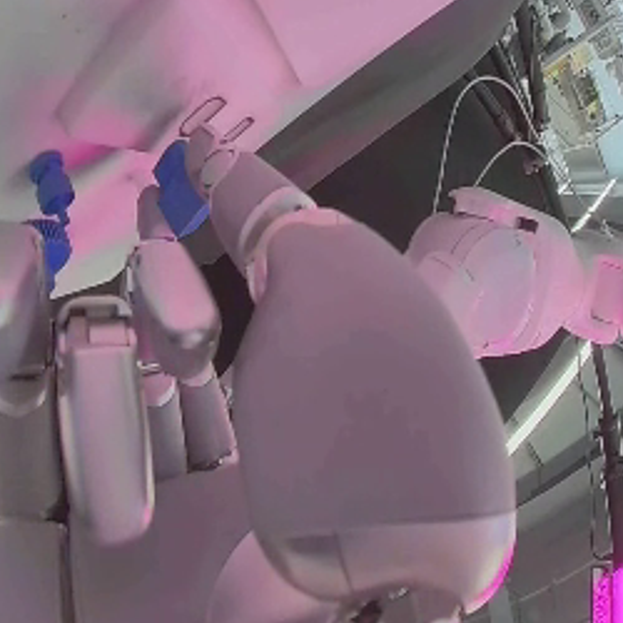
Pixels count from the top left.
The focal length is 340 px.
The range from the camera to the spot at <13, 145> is 0.07 m.
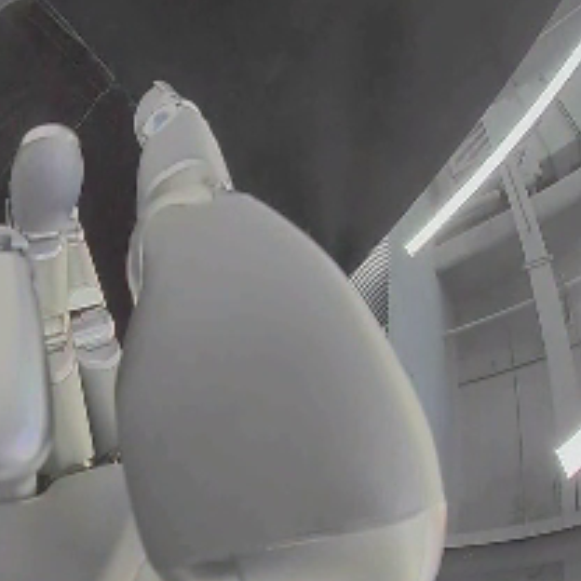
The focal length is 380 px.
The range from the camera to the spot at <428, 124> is 1.22 m.
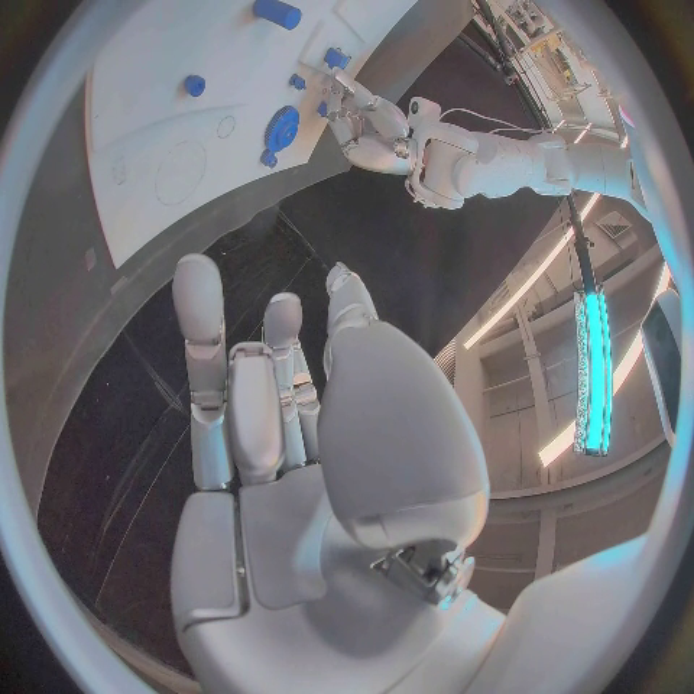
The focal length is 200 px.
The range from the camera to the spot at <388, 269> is 1.03 m.
